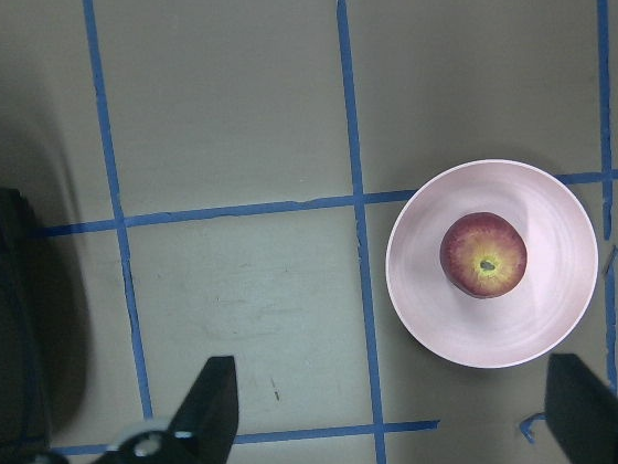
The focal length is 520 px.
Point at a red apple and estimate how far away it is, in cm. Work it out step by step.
Pixel: (482, 254)
Edge pixels: (453, 225), (514, 286)
Apparent span = sqrt((514 - 453)^2 + (286 - 225)^2) = 86 px
Physical span: about 7.4 cm
Depth = focal length * physical span / apparent span = 520 * 7.4 / 86 = 44.7 cm
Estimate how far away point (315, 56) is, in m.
0.490
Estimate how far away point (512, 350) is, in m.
0.505
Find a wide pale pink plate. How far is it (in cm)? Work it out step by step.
Pixel: (542, 299)
Edge pixels: (385, 264), (597, 264)
Apparent span = 597 - 385 = 212 px
Physical span: about 19.8 cm
Depth = focal length * physical span / apparent span = 520 * 19.8 / 212 = 48.6 cm
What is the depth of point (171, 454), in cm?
9.7
